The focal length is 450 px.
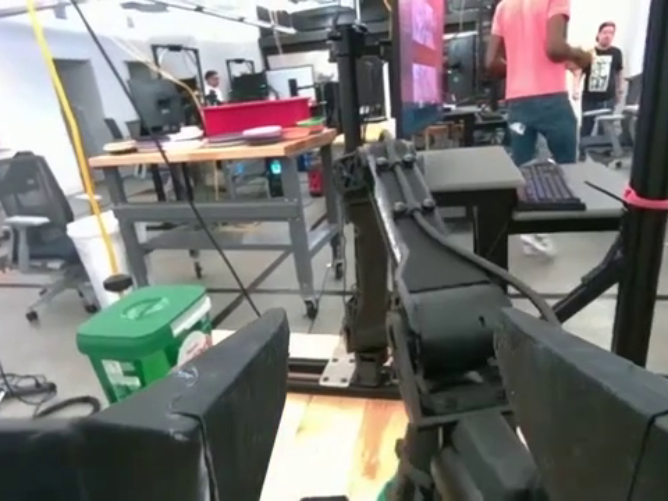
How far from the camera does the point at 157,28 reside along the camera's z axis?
5.104 m

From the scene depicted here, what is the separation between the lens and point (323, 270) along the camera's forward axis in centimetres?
318.4

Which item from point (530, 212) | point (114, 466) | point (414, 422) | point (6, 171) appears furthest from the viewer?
point (6, 171)

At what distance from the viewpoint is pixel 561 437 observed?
0.251 ft

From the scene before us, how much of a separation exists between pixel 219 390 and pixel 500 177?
1174 millimetres

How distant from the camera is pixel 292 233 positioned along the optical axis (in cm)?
248.4

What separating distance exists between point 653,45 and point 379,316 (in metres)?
0.447

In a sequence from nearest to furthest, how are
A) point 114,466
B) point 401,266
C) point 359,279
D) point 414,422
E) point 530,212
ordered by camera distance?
point 114,466, point 414,422, point 401,266, point 359,279, point 530,212

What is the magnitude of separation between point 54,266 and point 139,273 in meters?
0.567

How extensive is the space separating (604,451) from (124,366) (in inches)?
25.28

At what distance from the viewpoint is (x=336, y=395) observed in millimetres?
728

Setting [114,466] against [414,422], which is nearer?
[114,466]

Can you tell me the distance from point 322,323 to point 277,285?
648 mm

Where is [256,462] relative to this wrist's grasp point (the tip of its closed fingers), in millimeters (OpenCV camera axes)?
(-30, 19, -25)

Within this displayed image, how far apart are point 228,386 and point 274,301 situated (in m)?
2.850

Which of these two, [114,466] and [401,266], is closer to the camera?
[114,466]

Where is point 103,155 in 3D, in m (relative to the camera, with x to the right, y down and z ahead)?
(-1.321, -0.548, 2.660)

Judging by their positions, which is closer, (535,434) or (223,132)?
(535,434)

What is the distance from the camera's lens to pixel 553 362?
0.257 feet

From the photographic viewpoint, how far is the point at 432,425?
252 millimetres

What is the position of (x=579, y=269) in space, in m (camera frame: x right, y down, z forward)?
(1.596, 0.122, 2.837)

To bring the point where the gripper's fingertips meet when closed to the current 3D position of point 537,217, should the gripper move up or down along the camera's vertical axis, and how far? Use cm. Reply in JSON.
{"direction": "up", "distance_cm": 10.1}

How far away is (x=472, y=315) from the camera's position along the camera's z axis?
0.268 meters

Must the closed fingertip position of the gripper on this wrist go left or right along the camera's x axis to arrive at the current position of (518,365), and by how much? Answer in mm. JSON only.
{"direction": "right", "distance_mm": 23}

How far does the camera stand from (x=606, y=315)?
2.320m

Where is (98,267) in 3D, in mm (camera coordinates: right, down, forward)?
(-1451, 109, 2849)

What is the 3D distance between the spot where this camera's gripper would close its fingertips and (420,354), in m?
0.161
